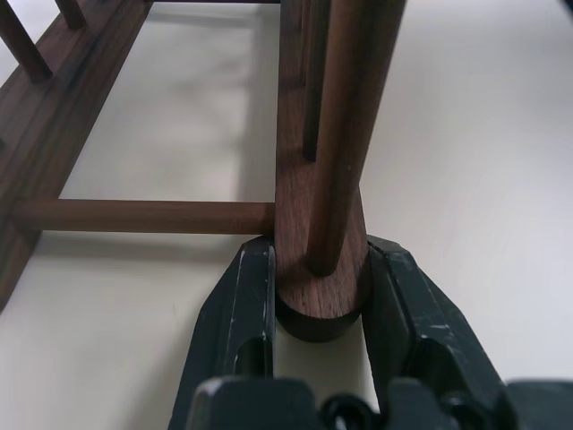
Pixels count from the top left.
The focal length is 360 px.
Depth reading at pixel (235, 225), in cm? Tell me briefly. -> 10.0 cm, roughly.
Would pixel (183, 130) be farther from the viewpoint than pixel (228, 286)? True or false? -> True
Work out how far pixel (17, 279) is from the camera's viewpoint. I need it in cm. Tell me briefly. -> That's 11.1 cm.
Under 4 cm from the camera, pixel (551, 348)? True or false? -> False
